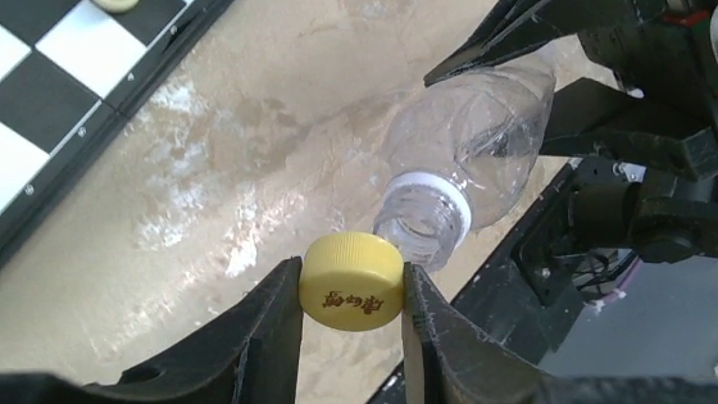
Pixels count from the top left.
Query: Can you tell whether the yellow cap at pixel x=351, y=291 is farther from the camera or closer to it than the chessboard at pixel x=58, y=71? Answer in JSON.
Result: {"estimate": "closer"}
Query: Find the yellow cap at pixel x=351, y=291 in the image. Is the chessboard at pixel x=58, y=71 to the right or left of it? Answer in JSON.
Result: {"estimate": "left"}
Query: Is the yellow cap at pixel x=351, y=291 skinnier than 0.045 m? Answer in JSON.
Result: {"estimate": true}
